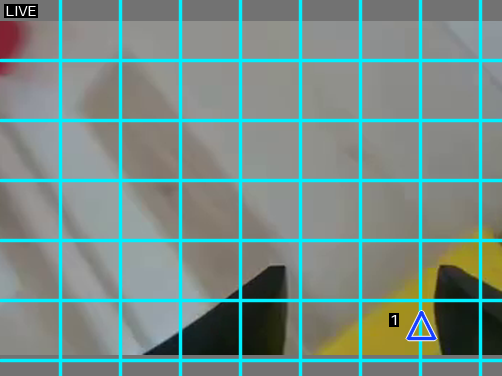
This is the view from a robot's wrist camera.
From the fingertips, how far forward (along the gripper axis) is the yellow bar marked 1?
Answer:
Around 25 mm to go.
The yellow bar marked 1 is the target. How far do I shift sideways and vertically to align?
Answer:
The offset is 20 mm right and 28 mm down.
